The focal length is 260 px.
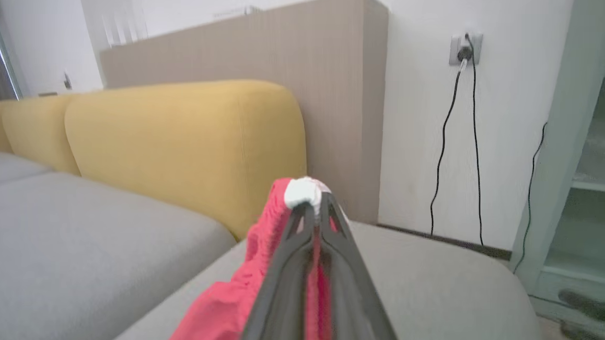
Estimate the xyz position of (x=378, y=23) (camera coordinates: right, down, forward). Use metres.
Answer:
(0.244, -0.472, 0.817)

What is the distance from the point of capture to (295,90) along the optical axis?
2.853 feet

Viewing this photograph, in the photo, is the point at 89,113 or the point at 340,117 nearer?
the point at 340,117

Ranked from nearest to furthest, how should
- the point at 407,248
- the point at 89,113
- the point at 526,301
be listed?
the point at 526,301 → the point at 407,248 → the point at 89,113

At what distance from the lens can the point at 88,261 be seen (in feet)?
1.664

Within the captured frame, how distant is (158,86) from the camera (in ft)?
2.938

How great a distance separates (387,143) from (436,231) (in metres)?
0.421

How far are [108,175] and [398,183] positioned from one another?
120.8 cm

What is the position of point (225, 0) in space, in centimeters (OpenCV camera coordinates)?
(-35.4, -78.8, 120.9)

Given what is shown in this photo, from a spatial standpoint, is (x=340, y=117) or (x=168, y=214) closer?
(x=168, y=214)

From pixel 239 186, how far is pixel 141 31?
148.3cm

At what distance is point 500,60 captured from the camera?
0.762 metres

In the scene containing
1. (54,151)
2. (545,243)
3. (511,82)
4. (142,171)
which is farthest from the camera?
(54,151)

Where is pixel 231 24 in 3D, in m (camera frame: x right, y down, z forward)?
(-0.249, -0.514, 0.922)

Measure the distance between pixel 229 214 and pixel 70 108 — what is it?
1.037m

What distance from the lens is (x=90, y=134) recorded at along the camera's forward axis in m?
1.070

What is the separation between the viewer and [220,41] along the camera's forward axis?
3.186 ft

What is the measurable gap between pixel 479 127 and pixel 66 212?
1308mm

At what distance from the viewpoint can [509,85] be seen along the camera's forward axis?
0.769 meters

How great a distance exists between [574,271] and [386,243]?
0.602m

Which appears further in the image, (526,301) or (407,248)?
(407,248)

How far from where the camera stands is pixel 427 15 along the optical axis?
0.834 meters

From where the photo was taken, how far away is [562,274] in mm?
613
